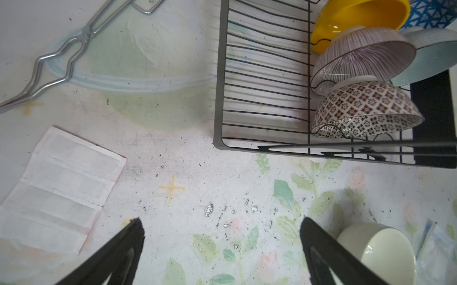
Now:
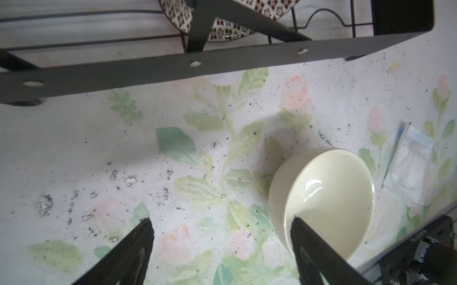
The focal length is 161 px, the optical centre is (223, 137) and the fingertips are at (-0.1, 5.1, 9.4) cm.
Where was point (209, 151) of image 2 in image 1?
[300, 203]
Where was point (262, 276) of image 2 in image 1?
out of view
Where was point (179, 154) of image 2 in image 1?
[283, 199]
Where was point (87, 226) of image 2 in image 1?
[225, 232]
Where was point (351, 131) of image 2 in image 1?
[391, 216]
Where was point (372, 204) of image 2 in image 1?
[414, 277]
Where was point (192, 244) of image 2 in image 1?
[277, 269]
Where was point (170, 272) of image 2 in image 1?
[260, 284]
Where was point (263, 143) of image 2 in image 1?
[332, 207]
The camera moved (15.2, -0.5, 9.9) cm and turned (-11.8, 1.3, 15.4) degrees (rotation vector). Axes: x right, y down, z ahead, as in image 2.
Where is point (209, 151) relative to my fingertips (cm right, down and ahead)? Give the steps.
In image 1: (300, 203)
Lens distortion: small
With the camera's turn undone = (300, 203) rotated by (11.8, -1.3, -15.4) degrees = (302, 146)
Parallax in x = 302 − 209 = 93 px
Pixels from centre = 302 − 223 = 79 px
Depth = (focal length × move right − pixels from centre × move ahead) / parallax = (161 × 15.2 − 79 × 9.9) / 93 = (2447.2 − 782.1) / 93 = 1665.1 / 93 = 17.9 cm
Right of the camera = (x − centre x) × depth / focal length = (209 − 223) × 17.9 / 161 = -1.6 cm
Down from the camera = (y − centre y) × depth / focal length = (151 − 137) × 17.9 / 161 = 1.6 cm
Offset = (right, down, depth) − fingertips = (-1.6, 1.6, 17.9) − (-0.1, 5.1, 9.4) = (-1.5, -3.5, 8.5) cm
Would closing now pinch that exact spot? no
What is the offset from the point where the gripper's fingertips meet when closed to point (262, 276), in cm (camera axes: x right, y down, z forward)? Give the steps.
In image 1: out of view, so can't triangulate
Depth by eye ≈ 20.9 cm
Right of the camera ≈ 5.1 cm
Down from the camera ≈ 16.9 cm
Offset = (right, down, depth) − fingertips = (5.1, 16.9, 20.9) − (-0.1, 5.1, 9.4) = (5.2, 11.8, 11.5) cm
Would closing now pinch that exact spot? no
